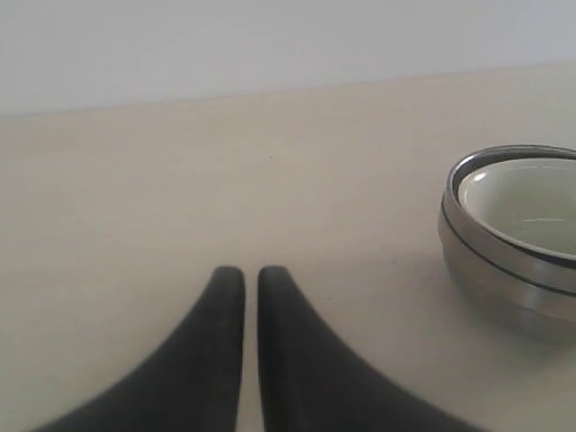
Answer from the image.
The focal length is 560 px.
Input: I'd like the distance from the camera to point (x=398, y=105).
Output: Close to 659 mm.
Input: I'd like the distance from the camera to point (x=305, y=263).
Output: Close to 423 mm.
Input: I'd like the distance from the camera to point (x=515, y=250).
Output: Close to 314 mm.
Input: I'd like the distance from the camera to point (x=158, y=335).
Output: Close to 362 mm.
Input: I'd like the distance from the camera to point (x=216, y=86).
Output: Close to 669 mm.
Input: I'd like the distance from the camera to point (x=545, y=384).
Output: Close to 341 mm.
